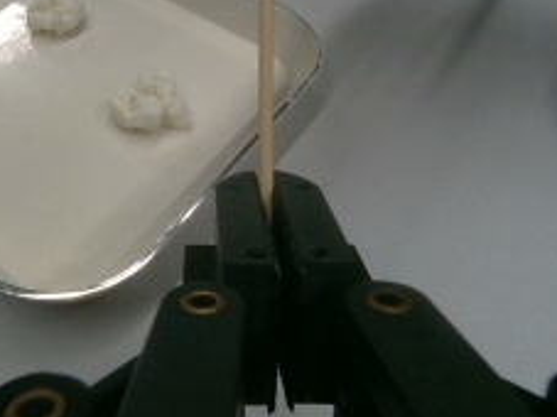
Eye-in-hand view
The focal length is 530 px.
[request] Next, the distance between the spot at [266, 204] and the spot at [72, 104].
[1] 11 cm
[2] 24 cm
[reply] 1
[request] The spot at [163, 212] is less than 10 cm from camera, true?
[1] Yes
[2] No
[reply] 2
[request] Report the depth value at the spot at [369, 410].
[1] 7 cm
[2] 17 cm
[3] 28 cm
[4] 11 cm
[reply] 1
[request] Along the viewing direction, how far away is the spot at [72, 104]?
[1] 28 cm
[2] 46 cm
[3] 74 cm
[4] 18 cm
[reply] 4
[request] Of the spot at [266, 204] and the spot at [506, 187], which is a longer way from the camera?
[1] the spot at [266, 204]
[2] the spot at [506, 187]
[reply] 2
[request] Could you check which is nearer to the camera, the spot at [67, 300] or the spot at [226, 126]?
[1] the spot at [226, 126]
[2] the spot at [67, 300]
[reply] 2
